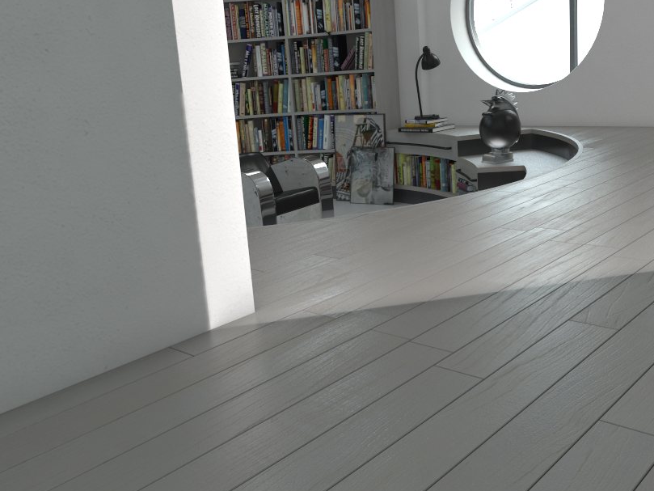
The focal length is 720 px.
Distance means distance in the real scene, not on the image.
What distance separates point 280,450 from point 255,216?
12.6 ft

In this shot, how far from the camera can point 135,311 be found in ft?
5.83

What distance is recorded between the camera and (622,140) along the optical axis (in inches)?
195

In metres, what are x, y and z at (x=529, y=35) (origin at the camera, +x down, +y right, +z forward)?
(-7.48, 7.22, 24.97)

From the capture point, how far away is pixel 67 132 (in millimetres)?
1592

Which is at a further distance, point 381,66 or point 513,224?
point 381,66

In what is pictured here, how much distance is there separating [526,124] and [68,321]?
5.38 meters

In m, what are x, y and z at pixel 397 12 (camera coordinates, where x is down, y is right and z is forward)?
(-2.25, 0.68, 6.82)

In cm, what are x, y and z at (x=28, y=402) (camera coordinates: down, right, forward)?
(34, -65, 161)

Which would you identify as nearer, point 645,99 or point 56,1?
point 56,1

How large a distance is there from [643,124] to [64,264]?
203 inches

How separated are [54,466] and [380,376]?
26.3 inches

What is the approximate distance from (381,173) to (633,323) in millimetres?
5171

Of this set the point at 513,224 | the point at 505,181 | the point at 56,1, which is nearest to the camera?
the point at 56,1

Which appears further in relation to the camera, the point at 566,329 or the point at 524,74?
the point at 524,74

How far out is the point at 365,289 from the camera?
218cm

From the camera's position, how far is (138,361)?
1.78 meters

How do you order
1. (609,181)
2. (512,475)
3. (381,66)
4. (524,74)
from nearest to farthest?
1. (512,475)
2. (609,181)
3. (381,66)
4. (524,74)

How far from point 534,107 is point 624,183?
293 centimetres

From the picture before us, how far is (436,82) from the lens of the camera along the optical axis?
686cm

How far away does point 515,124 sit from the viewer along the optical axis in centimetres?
536

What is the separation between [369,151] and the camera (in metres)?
6.89

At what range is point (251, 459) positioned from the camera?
1.30 m
